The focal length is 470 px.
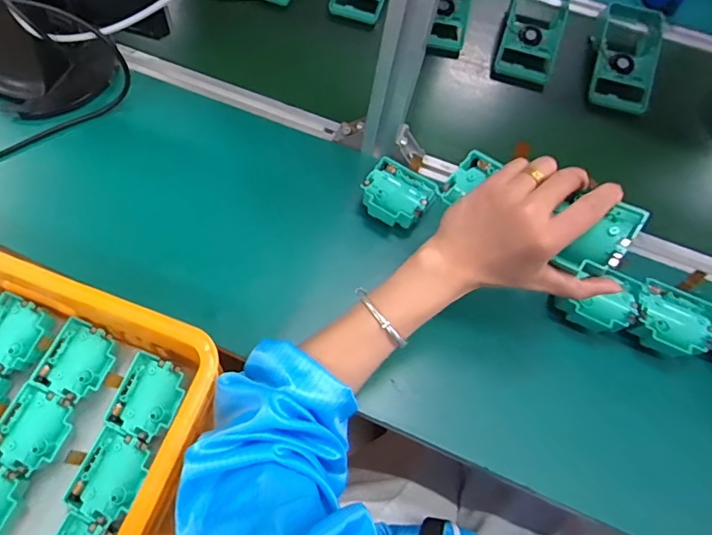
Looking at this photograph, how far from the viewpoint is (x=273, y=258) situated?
564 millimetres

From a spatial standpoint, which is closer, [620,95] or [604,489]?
[604,489]

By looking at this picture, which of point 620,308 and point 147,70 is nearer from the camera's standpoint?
point 620,308

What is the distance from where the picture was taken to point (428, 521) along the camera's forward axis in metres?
0.536

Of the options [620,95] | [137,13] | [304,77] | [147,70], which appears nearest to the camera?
[137,13]

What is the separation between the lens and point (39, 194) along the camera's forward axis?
525mm

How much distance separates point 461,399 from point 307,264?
23.0 cm

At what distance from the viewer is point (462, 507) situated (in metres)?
0.617

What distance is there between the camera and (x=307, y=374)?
1.217ft

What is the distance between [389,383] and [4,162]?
534 millimetres

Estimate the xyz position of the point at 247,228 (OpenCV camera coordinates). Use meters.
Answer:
(-0.135, -0.048, 0.567)

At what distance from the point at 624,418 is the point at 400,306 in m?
0.268

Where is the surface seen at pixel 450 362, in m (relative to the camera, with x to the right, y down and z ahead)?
(0.095, 0.098, 0.492)

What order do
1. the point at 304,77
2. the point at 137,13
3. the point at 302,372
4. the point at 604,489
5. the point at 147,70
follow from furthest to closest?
the point at 304,77, the point at 147,70, the point at 137,13, the point at 604,489, the point at 302,372

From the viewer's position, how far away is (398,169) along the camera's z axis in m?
0.557

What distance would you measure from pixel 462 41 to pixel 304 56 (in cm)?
25.9

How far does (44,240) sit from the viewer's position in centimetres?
50.1

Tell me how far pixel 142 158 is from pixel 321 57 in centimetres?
37.3

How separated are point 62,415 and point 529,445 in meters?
0.460

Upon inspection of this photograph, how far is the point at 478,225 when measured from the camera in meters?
0.385

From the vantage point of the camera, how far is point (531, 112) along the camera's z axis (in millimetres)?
735

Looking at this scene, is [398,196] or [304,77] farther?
[304,77]

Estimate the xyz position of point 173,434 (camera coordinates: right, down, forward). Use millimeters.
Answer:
(-152, 138, 374)
